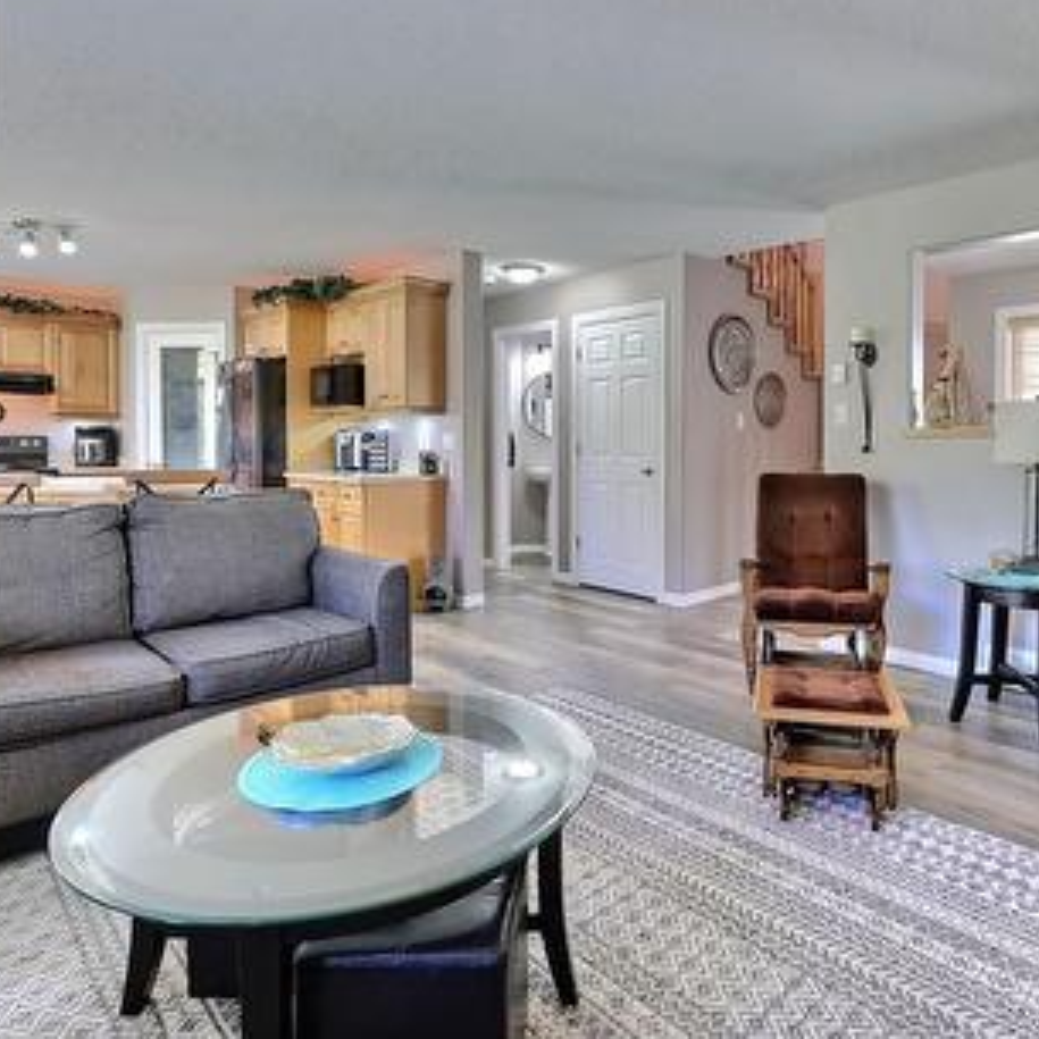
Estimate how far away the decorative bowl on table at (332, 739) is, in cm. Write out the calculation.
Endpoints: (264, 743), (418, 736)
Actual span ≈ 31.1 cm
Apparent span = √((418 - 264)² + (743 - 736)²) = 154 px
Focal length ≈ 820 px
Depth = focal length · actual span / apparent span = 820 · 31.1 / 154 = 165.6 cm
